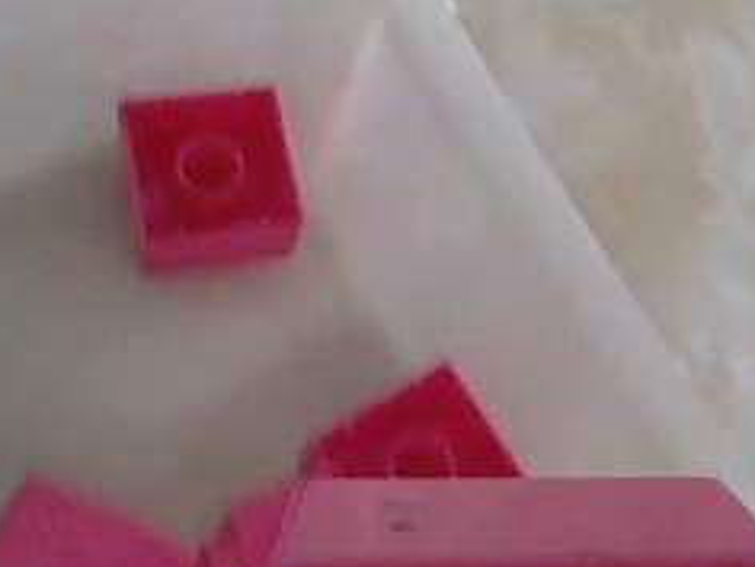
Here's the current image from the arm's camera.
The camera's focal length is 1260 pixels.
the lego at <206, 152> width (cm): 3
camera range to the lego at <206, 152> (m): 0.25
